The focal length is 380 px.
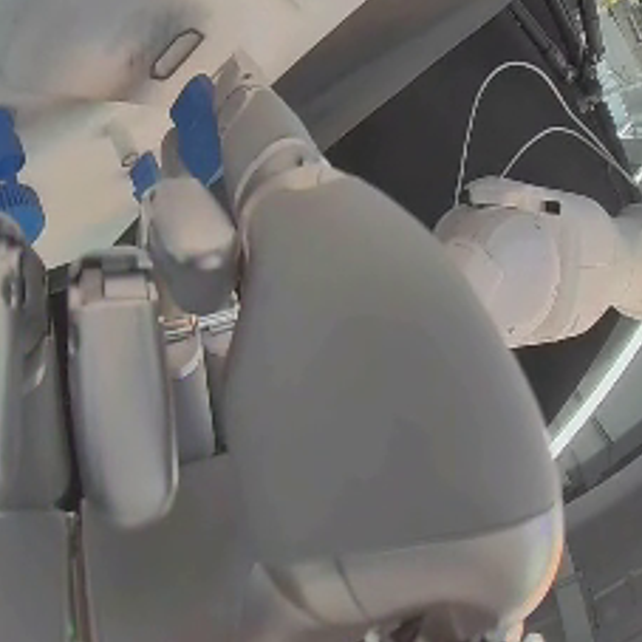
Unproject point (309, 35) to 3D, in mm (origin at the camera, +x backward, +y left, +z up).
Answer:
(-182, 4, 124)

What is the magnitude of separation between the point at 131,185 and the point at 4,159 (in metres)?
0.137

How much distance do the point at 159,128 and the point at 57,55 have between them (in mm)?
101

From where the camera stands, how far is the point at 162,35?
0.101 meters

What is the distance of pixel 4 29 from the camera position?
6.2 centimetres

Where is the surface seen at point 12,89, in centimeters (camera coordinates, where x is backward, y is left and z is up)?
(-8.1, 9.3, 5.2)

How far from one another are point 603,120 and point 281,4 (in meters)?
0.680

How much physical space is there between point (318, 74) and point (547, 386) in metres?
1.333

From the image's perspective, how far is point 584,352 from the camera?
1274 millimetres

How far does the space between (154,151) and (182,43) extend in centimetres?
9.6

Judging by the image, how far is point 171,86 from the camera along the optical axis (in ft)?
0.432

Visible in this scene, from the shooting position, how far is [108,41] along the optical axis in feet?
0.283

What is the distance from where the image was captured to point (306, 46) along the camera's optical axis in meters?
0.195

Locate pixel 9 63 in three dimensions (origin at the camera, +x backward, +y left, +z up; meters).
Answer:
(-0.069, 0.083, 0.051)

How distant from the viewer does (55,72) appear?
0.265 feet

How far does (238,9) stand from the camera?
0.387ft

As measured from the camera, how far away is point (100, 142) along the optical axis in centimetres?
14.7
